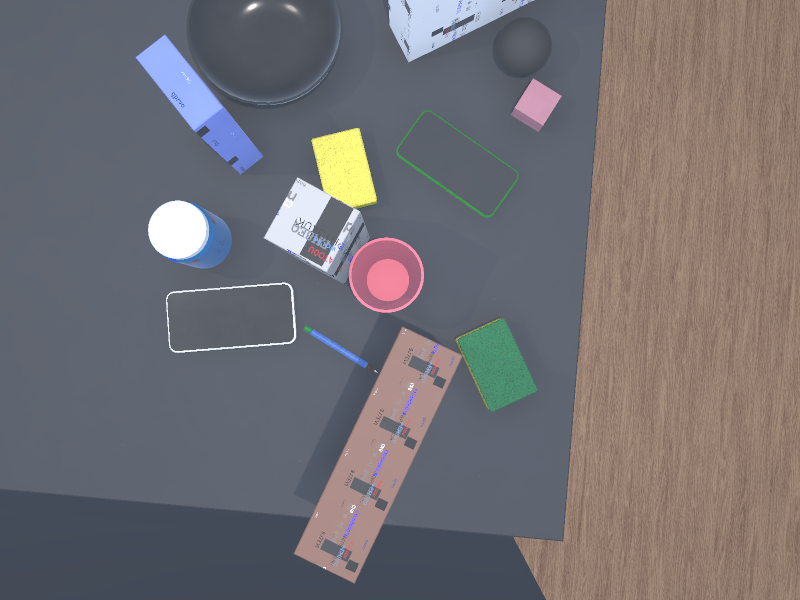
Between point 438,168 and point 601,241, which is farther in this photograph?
point 601,241

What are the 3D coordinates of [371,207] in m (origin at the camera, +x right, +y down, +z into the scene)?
(-0.036, -0.116, 0.828)

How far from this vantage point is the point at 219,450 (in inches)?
32.19

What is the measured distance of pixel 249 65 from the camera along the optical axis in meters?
0.831

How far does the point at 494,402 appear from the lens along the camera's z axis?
30.80 inches

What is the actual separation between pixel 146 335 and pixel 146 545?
1.184 ft

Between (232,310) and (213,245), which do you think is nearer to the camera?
(213,245)

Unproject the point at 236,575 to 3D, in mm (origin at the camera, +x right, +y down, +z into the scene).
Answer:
(-223, 375, 899)

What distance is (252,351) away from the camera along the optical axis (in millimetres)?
822

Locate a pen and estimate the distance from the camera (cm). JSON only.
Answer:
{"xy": [338, 348], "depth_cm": 81.4}

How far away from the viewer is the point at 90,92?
83.4cm

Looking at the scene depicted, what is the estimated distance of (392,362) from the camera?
0.544 metres

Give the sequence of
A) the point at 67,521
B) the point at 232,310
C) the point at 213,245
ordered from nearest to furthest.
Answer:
the point at 213,245 < the point at 232,310 < the point at 67,521

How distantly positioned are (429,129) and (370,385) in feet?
1.073

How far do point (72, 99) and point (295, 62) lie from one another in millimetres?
286

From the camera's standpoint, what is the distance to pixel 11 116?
0.833 metres

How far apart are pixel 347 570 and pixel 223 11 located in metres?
0.666

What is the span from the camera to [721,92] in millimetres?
1534
